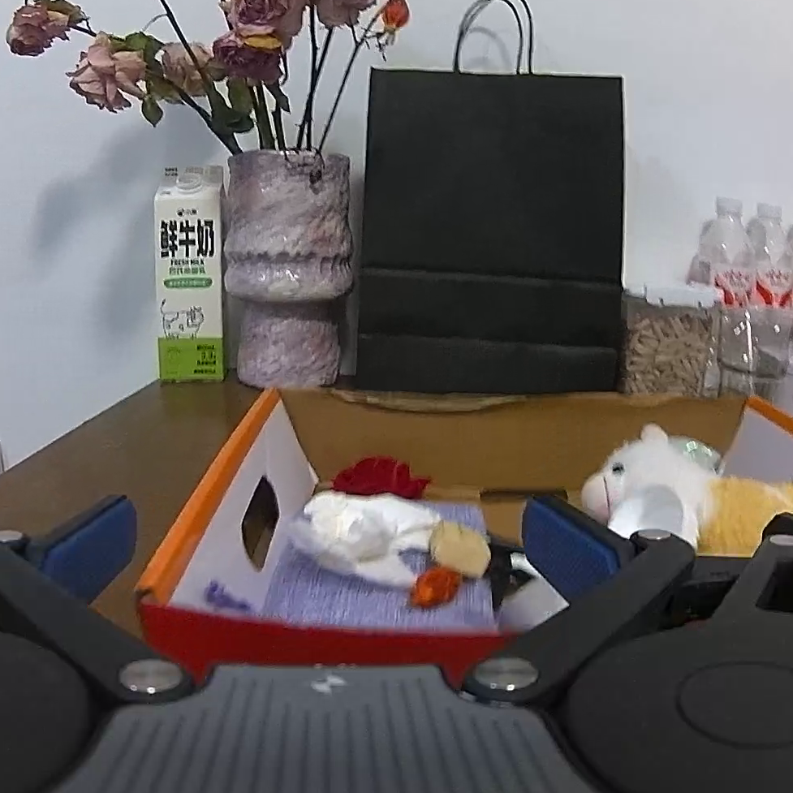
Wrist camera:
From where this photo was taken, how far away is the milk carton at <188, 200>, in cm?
The milk carton at <188, 200> sits about 61.9 cm away.
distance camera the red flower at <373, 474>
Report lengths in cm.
Depth: 34.1 cm.
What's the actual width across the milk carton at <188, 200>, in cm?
About 7.1 cm, judging by the image.
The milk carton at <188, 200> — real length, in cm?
close to 23.2 cm
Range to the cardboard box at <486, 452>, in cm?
About 37.2 cm.
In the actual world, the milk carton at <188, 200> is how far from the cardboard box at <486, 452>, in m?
roughly 0.416 m
